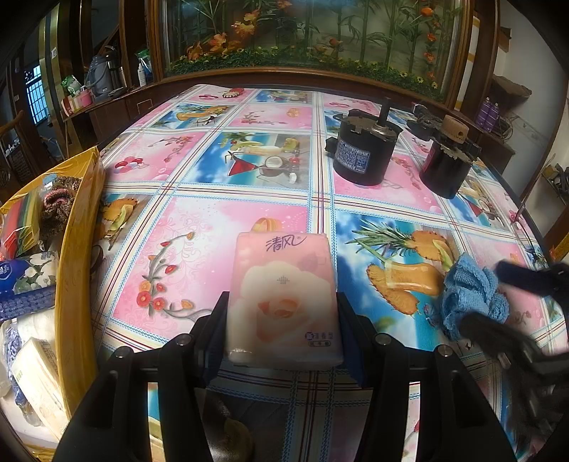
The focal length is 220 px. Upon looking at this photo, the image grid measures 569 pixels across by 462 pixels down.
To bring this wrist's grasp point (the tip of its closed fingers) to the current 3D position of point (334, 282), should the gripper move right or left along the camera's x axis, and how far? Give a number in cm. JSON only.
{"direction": "right", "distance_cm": 2.7}

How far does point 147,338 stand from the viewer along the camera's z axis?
0.350 ft

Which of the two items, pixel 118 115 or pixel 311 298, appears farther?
pixel 118 115

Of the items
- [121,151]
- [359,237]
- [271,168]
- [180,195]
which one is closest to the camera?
[359,237]

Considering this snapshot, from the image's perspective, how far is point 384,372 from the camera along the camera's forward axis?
0.190ft

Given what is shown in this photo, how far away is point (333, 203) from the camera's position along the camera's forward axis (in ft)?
0.620

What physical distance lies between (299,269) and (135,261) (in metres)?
0.127

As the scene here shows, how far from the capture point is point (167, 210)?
0.177m

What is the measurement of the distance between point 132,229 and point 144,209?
0.084 ft

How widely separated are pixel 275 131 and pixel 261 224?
180mm

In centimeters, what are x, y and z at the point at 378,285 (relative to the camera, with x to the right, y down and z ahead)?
(6.5, 3.2, 14.0)

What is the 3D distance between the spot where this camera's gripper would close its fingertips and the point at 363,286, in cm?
5.5

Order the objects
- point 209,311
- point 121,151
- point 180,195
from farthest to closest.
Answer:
1. point 121,151
2. point 180,195
3. point 209,311

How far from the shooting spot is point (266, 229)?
0.548 ft

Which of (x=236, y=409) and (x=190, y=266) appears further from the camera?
(x=190, y=266)

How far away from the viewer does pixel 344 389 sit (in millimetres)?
96

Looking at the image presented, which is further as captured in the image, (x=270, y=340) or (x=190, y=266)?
(x=190, y=266)

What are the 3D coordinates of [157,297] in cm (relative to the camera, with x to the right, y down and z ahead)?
(-8.5, 4.0, 12.5)

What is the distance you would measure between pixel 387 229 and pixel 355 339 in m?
0.122

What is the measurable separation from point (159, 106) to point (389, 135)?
0.468 meters

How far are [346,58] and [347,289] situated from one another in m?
1.308

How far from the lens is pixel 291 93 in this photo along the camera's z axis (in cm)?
44.6

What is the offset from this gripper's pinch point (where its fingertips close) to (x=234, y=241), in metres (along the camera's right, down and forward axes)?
(-0.036, -0.033, 0.028)

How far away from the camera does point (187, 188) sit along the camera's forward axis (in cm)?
19.7

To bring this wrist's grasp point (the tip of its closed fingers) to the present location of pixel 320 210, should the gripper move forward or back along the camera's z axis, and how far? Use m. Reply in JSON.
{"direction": "forward", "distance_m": 0.051}

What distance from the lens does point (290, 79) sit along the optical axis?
0.939 metres

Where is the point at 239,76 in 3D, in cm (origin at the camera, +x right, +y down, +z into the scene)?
(-24.3, -89.3, 94.4)
